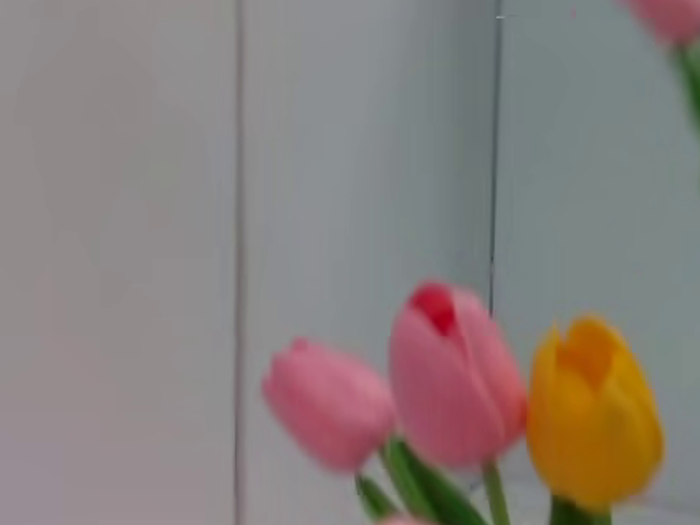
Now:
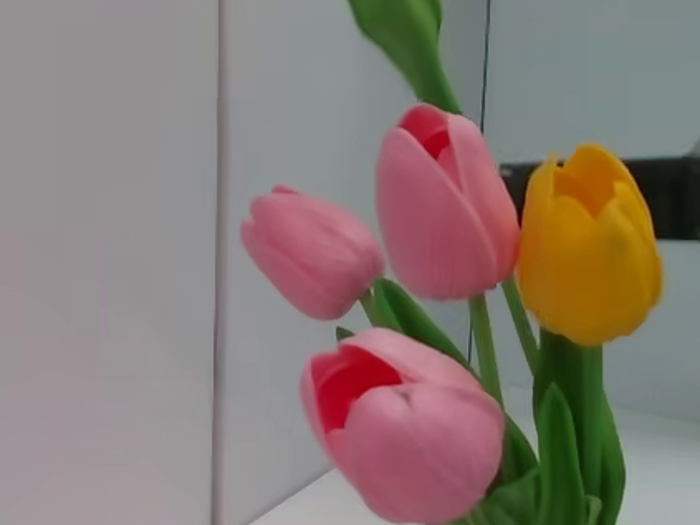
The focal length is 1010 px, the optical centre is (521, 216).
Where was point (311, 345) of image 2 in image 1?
hidden
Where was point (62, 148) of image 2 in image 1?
[90, 284]
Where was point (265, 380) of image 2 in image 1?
[288, 494]
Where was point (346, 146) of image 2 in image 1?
[363, 256]
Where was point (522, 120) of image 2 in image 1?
[534, 217]
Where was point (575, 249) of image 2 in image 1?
[576, 422]
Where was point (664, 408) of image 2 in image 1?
[688, 502]
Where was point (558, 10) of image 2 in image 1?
[566, 111]
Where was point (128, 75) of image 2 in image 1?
[153, 208]
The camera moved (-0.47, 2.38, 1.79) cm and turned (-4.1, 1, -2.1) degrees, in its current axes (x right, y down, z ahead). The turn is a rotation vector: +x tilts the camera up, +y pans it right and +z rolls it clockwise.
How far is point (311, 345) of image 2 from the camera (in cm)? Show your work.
Same point in image 1: hidden, so can't triangulate
Estimated depth ≈ 79.2 cm
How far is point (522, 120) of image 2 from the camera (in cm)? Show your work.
Same point in image 1: (534, 217)
Lens distortion: small
Corrected for the turn = (534, 217) rotated by (4.1, -1, 2.1) degrees = (518, 145)
Parallax in y = 145 − 120 = 25 px
Pixels from centre = 145 − 216 = -71 px
Depth = (focal length × move down − pixels from centre × move ahead) / parallax = (1010 × 2.38 − (-71) × 1.79) / 25 = (2403.8 − (-127.09)) / 25 = 2530.89 / 25 = 101.2 cm
